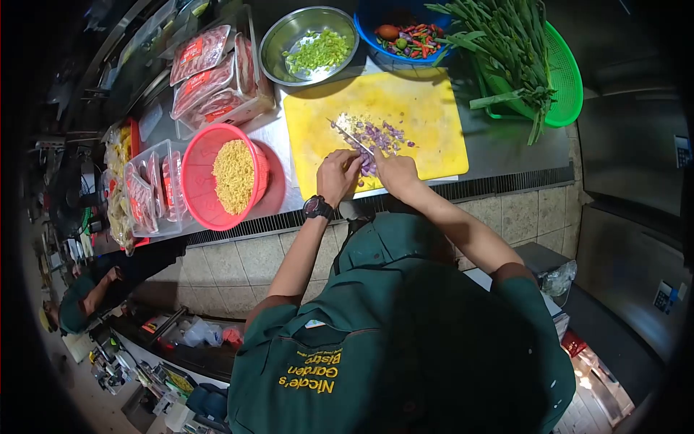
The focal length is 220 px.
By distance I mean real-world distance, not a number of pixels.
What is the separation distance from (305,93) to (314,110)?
60mm

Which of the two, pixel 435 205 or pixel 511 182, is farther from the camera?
pixel 511 182

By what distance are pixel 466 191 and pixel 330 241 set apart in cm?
94.4

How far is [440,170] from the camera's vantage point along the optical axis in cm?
53.1

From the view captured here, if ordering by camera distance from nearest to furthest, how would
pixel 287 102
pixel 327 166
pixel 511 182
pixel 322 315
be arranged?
pixel 322 315 < pixel 327 166 < pixel 287 102 < pixel 511 182

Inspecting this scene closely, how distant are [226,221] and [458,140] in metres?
0.63

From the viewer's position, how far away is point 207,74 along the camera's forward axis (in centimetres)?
36.8

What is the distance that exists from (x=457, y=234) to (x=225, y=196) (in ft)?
1.87

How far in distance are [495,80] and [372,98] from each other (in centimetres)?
30.8

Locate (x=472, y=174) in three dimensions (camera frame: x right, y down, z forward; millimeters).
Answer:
(309, -115, 546)

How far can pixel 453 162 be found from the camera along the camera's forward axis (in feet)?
1.72

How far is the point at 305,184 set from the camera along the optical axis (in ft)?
1.84

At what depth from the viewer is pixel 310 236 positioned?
0.43m

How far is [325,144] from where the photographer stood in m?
0.53

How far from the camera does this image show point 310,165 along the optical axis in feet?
1.80

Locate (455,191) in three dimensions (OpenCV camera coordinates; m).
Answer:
(0.605, -0.163, 1.309)

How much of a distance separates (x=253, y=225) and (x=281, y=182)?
106.2cm

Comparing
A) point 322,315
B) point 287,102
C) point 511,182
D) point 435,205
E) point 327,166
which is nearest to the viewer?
point 322,315

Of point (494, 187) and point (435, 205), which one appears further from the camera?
point (494, 187)

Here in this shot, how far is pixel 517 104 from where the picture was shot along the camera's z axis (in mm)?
374

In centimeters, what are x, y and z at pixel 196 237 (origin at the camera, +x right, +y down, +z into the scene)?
(-134.1, 16.8, 145.2)

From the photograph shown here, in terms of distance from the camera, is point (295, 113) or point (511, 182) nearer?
point (295, 113)

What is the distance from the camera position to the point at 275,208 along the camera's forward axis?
58.3 centimetres
